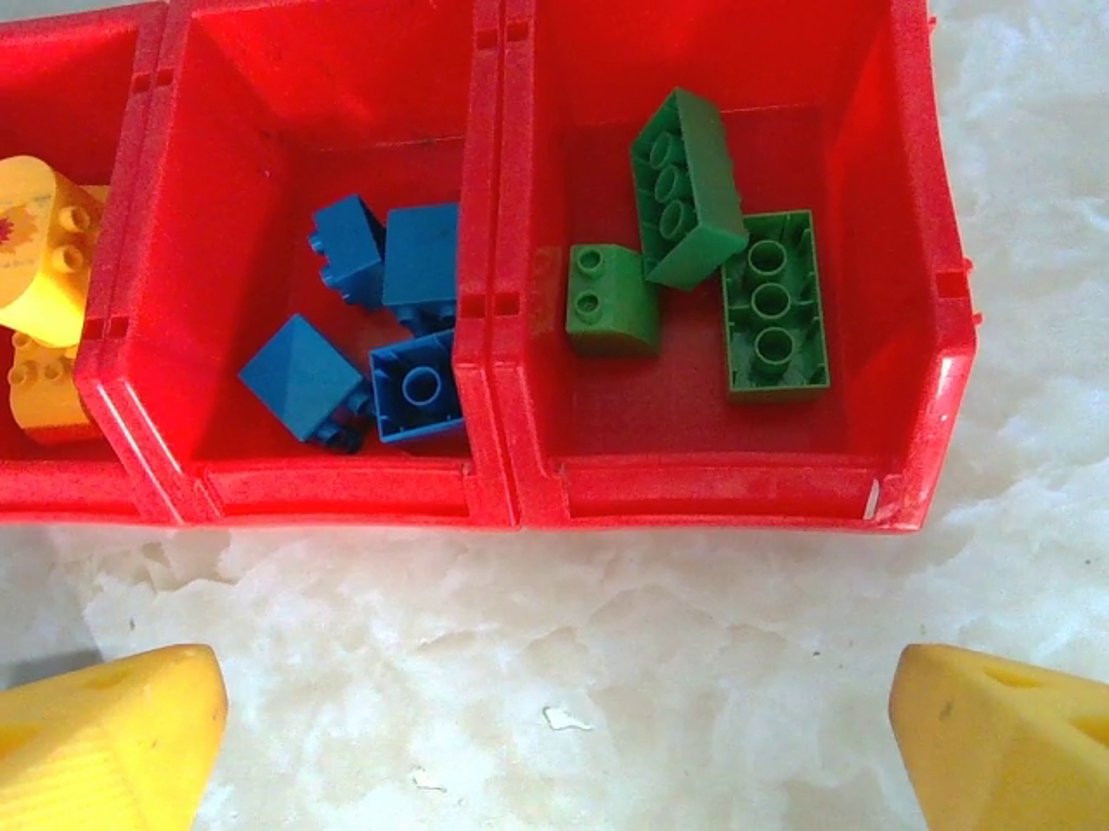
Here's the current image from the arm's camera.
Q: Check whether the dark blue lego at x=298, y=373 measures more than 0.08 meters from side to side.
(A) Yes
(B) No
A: B
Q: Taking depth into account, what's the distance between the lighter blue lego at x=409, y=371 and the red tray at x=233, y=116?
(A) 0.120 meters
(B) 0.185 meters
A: A
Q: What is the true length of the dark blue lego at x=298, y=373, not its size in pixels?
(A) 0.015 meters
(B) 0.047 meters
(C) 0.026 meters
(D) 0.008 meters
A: B
